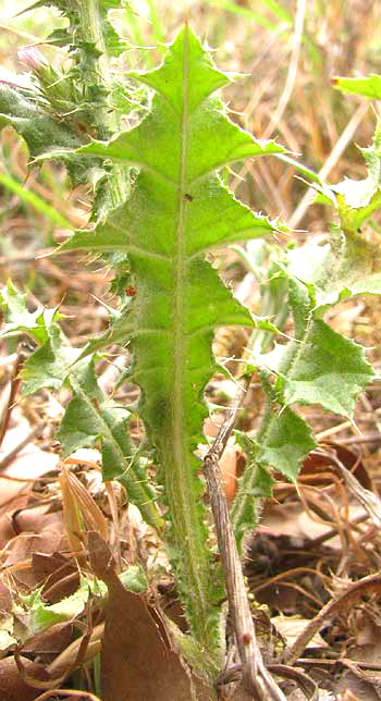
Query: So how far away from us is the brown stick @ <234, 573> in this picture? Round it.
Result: 29 cm.
